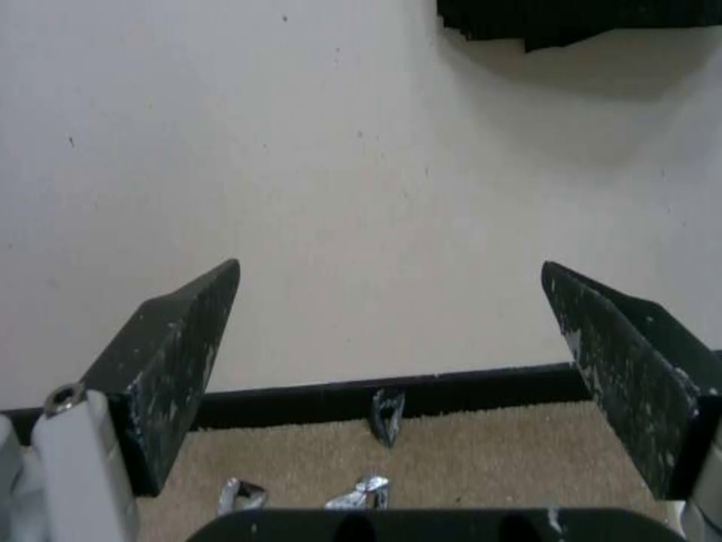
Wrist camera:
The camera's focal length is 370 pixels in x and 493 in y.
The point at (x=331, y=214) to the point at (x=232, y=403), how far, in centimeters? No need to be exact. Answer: It's about 29 cm.
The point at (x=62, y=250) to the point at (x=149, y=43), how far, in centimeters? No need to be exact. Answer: It's about 24 cm.
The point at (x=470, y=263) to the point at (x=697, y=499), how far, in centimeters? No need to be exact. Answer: It's about 42 cm.
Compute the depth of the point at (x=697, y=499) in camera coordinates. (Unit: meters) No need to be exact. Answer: Its depth is about 0.07 m.
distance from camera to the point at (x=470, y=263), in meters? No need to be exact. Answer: Roughly 0.48 m.
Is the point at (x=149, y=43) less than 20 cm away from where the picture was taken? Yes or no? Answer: no
